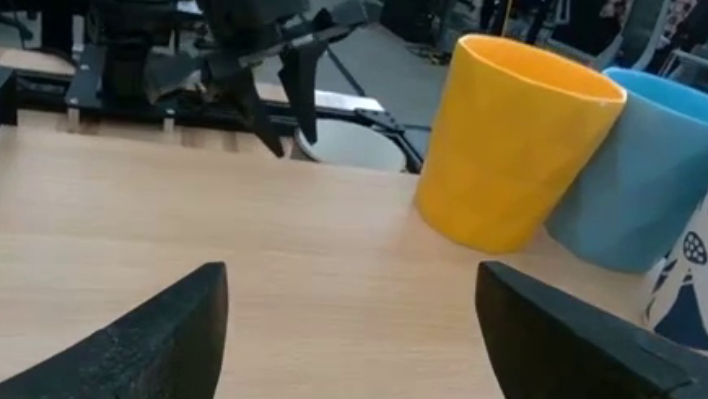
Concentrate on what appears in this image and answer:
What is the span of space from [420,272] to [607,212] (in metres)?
0.117

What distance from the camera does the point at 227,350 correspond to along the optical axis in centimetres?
19.6

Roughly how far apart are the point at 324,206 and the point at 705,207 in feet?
0.592

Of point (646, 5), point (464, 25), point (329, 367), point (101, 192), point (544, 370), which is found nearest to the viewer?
point (544, 370)

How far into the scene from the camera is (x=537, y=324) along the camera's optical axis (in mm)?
86

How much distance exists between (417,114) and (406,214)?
9.794 feet

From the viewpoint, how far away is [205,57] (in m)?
0.391

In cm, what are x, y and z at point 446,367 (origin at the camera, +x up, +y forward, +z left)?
(-6.9, 22.2, -3.8)

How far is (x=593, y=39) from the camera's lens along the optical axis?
3.916m

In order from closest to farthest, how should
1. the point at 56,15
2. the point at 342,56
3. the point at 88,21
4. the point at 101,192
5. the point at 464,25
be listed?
the point at 101,192, the point at 88,21, the point at 56,15, the point at 342,56, the point at 464,25

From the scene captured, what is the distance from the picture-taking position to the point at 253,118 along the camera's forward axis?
1.353ft

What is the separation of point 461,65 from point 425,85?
11.753 feet

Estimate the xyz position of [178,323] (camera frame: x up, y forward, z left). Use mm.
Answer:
(-18, 73, 25)

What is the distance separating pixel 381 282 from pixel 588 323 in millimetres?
179

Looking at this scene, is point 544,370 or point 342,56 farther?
point 342,56

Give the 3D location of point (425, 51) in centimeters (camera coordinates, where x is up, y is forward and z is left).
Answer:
(127.9, 458.9, -60.8)

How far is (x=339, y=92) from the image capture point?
3161 millimetres

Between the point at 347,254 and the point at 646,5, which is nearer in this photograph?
the point at 347,254

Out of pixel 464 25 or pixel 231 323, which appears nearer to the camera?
pixel 231 323

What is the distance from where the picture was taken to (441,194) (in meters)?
0.297

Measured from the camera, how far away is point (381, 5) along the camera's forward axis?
4849 mm

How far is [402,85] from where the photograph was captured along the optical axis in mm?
3612

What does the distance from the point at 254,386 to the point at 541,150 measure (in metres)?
0.174
